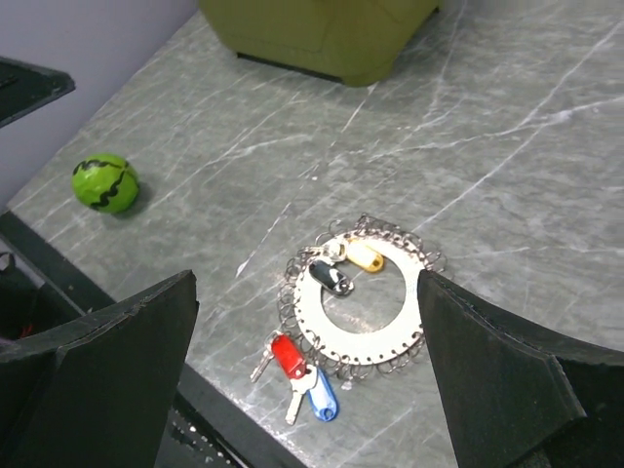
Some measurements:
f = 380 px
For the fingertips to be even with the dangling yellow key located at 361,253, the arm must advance 6.1 in.
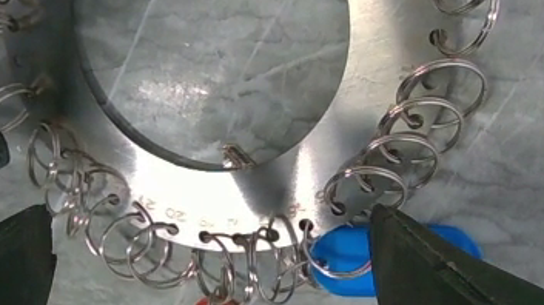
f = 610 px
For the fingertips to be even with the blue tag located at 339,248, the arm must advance 0.4 in.
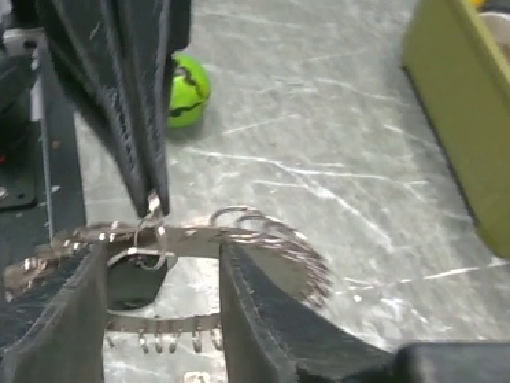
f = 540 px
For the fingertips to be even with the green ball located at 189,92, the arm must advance 14.5 in.
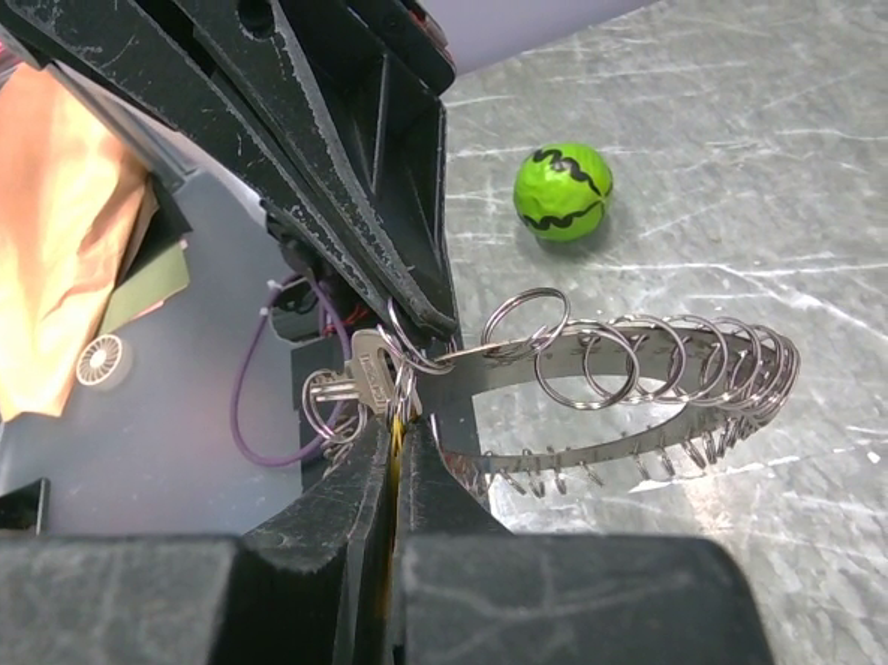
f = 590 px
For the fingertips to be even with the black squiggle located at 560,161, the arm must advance 13.4 in.
